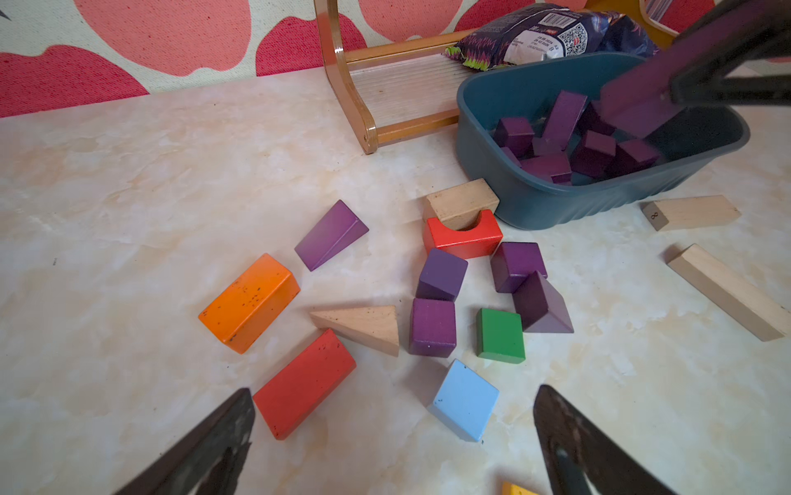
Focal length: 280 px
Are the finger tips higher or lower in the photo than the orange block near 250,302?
lower
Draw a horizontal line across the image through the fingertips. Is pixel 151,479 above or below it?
below
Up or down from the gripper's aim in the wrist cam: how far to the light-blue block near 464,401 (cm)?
6.2cm down
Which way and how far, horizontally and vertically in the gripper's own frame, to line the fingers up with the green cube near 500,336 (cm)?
7.8cm right, then 5.6cm down
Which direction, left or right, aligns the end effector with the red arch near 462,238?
right
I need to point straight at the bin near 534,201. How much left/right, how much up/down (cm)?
11.6cm right, then 1.4cm up
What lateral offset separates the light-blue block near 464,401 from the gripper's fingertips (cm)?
4.3cm right
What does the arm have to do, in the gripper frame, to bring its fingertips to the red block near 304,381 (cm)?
5.5cm left, then 6.7cm down, then 5.8cm forward
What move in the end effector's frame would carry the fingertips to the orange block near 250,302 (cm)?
9.6cm left, then 3.3cm down, then 9.0cm forward
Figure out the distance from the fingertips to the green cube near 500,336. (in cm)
approx. 12.7cm
